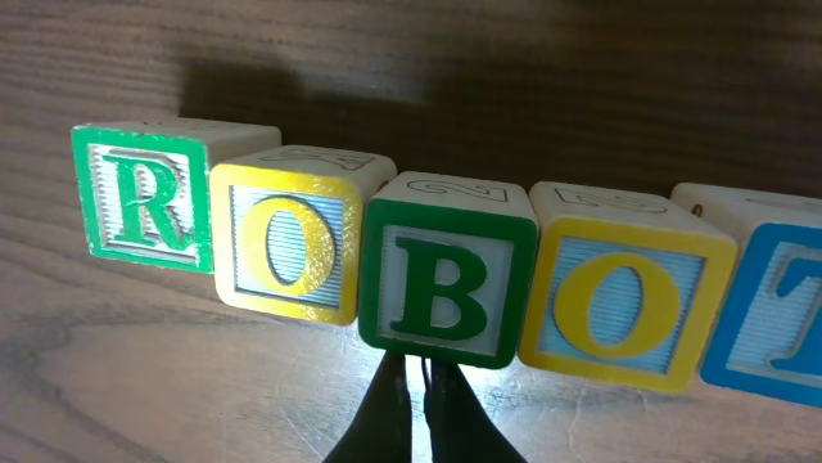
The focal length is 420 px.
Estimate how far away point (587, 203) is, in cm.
7.6
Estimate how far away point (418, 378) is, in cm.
7.7
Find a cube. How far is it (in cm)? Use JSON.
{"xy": [450, 243], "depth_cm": 6.9}
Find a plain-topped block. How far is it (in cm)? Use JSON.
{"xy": [635, 261], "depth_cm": 6.7}
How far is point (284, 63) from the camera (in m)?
0.10
